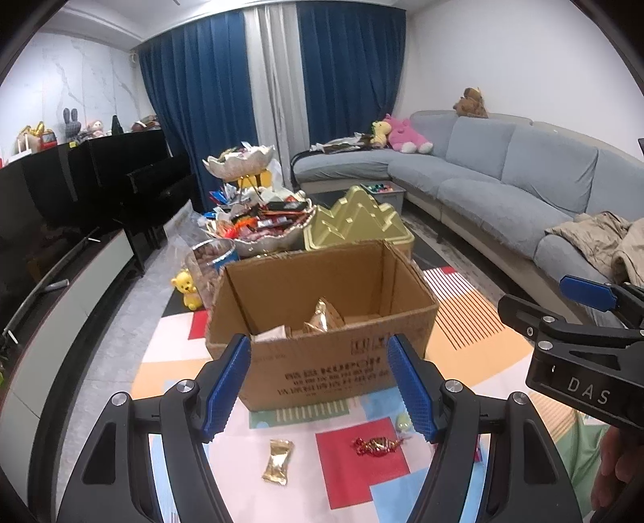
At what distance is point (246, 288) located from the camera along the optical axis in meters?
0.347

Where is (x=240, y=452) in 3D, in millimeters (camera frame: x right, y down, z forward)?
(-100, 227, 242)

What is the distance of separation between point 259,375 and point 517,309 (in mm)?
235

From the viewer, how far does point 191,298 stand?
0.482m

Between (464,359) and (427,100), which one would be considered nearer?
(464,359)

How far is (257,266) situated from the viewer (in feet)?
1.092

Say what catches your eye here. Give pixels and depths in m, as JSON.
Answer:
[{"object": "cardboard box", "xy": [322, 322], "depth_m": 0.354}, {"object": "patchwork tabletop", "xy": [346, 470], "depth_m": 0.217}, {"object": "gold candy", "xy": [277, 467], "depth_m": 0.219}]

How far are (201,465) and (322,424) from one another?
272 millimetres

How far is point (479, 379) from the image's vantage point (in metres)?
0.285

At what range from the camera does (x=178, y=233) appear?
1.740ft

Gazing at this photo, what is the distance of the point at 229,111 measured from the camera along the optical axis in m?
2.021

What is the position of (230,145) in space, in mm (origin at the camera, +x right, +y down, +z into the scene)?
(-922, -1334, 2218)

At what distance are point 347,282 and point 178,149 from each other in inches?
108.76

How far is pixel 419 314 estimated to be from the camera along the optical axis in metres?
0.221

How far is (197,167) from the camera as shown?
7.424 ft

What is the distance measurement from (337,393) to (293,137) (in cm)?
265.0

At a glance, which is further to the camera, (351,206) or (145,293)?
(145,293)

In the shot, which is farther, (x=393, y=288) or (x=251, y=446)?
(x=393, y=288)
